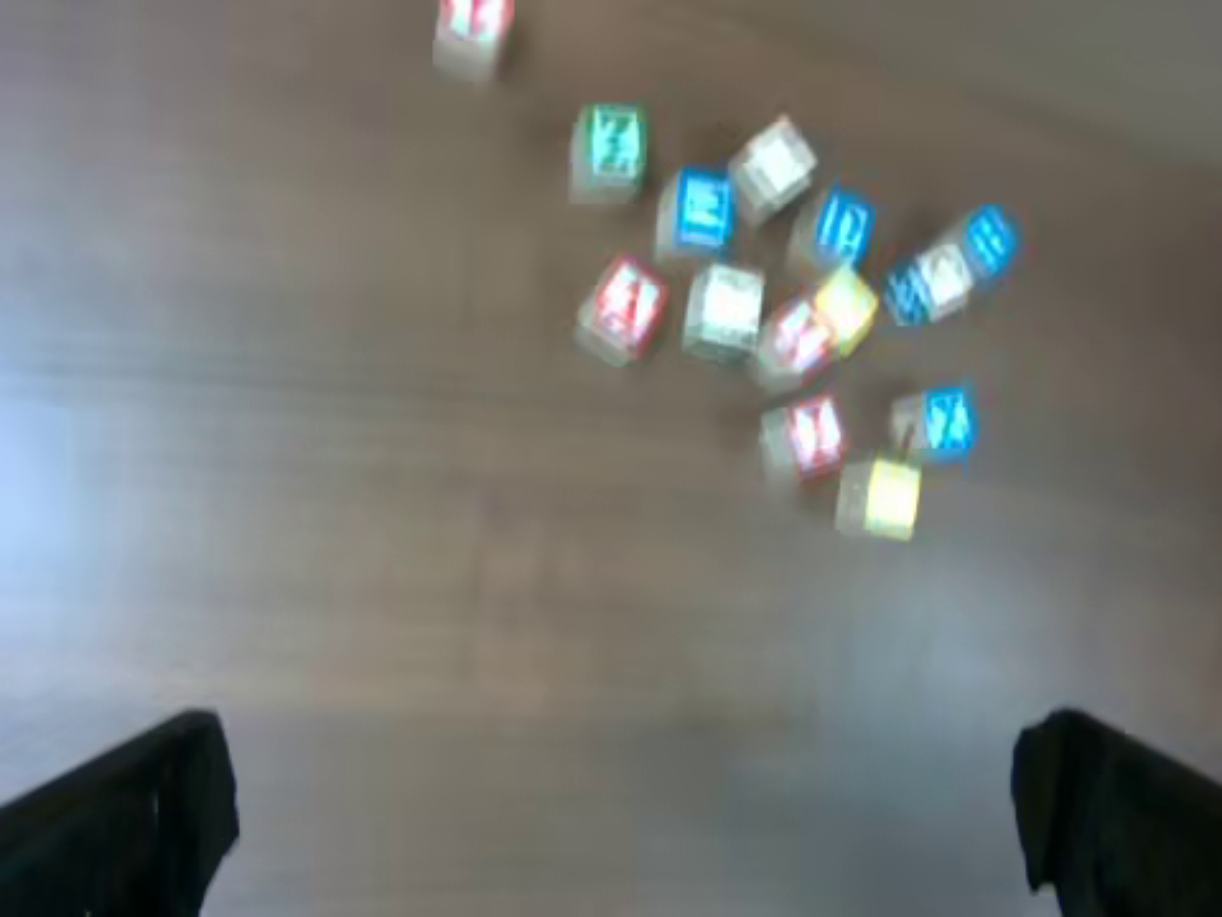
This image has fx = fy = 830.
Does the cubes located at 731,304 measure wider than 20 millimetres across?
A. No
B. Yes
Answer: B
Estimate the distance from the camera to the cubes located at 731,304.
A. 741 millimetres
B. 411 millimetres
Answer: B
